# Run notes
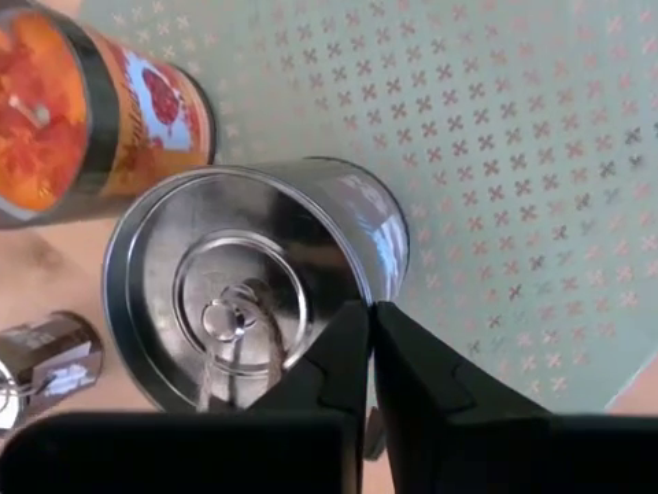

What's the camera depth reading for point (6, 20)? About 0.150 m
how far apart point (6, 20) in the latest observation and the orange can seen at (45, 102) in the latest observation About 0.028 m
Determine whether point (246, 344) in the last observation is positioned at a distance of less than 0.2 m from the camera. Yes
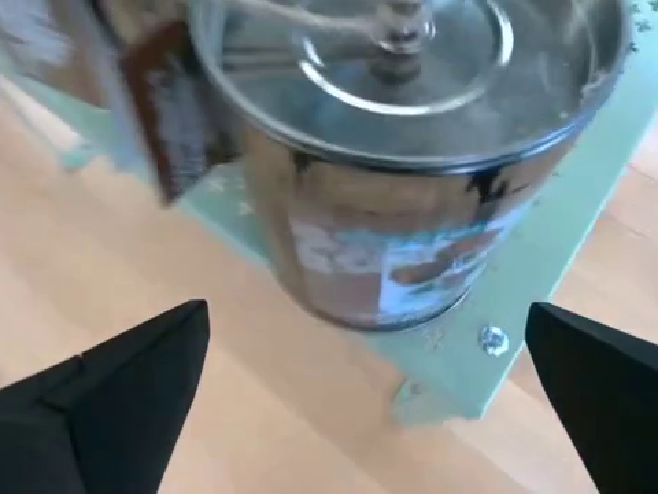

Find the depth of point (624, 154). About 0.171 m
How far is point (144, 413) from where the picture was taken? About 0.078 m
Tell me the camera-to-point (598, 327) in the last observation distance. About 0.089 m
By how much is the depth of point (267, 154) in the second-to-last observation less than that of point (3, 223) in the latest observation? 0.104 m
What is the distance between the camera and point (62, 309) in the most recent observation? About 0.291 m
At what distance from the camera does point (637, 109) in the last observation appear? About 0.180 m
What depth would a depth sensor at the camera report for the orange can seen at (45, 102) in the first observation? About 0.158 m
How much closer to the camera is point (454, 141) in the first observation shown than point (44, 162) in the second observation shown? 0.143 m
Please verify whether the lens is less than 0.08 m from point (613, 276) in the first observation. No
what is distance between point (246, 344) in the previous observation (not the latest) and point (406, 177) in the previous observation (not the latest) About 0.114 m
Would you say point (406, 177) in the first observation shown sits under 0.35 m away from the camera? Yes
